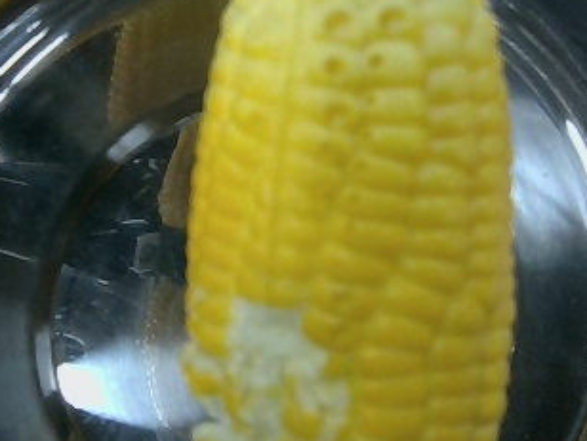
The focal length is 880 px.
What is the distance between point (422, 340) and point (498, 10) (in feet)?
0.382

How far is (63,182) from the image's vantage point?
20.1 cm

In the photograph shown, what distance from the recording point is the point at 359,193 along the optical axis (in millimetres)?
102

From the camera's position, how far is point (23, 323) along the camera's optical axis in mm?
208

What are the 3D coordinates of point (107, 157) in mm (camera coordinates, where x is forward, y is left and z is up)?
(203, 43, 15)

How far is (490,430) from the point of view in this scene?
11.8cm

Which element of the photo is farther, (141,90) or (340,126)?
(141,90)

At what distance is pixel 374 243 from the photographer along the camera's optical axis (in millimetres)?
103

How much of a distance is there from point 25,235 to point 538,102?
128mm

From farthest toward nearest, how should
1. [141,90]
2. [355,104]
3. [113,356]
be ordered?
1. [113,356]
2. [141,90]
3. [355,104]

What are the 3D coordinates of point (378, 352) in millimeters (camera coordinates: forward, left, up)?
(107, -10, -16)

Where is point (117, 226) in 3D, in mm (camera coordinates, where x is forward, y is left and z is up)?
(211, 42, -1)

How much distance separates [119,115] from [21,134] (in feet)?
0.073

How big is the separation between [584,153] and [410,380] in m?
0.129

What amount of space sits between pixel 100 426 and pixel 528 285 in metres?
0.114

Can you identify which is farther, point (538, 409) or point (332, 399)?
point (538, 409)

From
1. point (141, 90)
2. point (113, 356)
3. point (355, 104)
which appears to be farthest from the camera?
point (113, 356)

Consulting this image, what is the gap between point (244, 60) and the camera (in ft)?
0.342

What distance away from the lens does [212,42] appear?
17.4 cm

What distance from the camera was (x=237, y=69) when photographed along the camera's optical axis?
0.345 ft

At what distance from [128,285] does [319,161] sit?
0.407 ft

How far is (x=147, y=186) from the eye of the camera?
0.211m

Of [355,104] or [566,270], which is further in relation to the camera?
[566,270]
